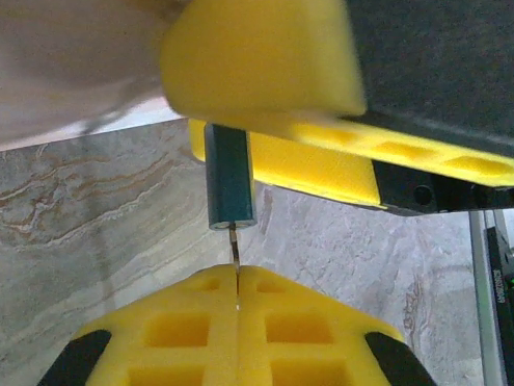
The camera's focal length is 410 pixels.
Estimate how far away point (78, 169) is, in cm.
12.4
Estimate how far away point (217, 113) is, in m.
0.066
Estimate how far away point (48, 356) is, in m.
0.095
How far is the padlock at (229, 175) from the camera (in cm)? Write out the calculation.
Actual span ~ 1.0 cm
Edges: (205, 177), (251, 175)
Apparent span = sqrt((251 - 205)**2 + (177 - 175)**2) = 46 px
Depth = focal length * actual span / apparent span = 410 * 1.0 / 46 = 8.9 cm
